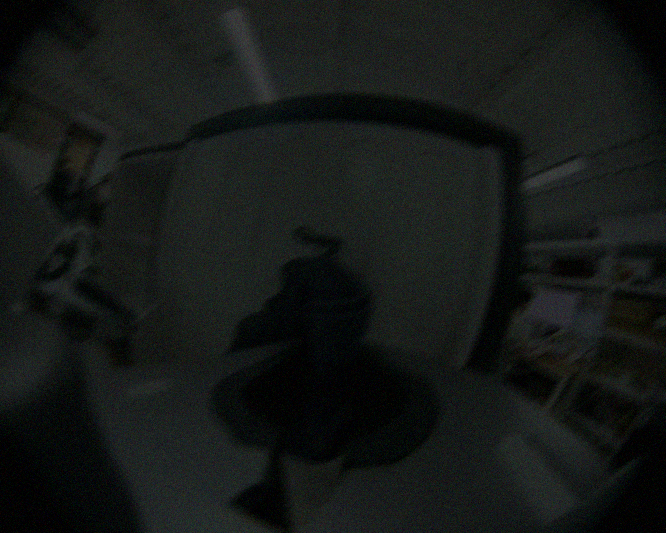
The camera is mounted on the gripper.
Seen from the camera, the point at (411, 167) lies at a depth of 11.0 centimeters.
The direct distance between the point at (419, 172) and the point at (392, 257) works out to 7.1 centimeters.
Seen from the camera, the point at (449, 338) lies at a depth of 10.3 centimeters.
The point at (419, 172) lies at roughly 10.9 centimeters from the camera.
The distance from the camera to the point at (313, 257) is 12.6 centimeters.
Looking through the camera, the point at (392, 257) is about 11.4 centimeters away.
